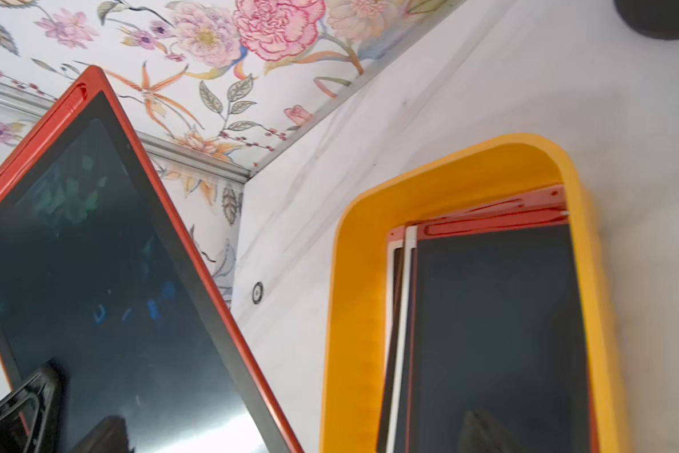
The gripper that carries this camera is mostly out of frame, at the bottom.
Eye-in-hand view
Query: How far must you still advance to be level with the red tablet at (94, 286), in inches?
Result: 3.7
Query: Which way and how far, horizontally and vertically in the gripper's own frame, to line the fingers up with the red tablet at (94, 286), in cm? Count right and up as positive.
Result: (-9.8, -2.1)
